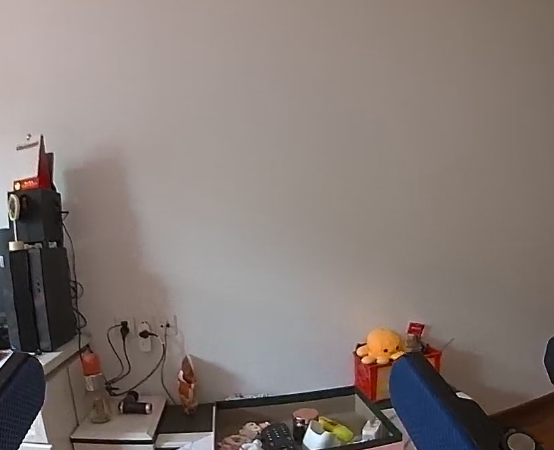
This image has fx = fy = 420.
farther object (the spot at (25, 393) | the spot at (367, 162)):
The spot at (367, 162)
the spot at (159, 48) z distance from camera:
167 cm
line length the spot at (367, 162) to the spot at (129, 358):
128 cm
sensor-to-spot at (112, 276) distance:
158 cm
the spot at (129, 358) observed depth:
155 cm
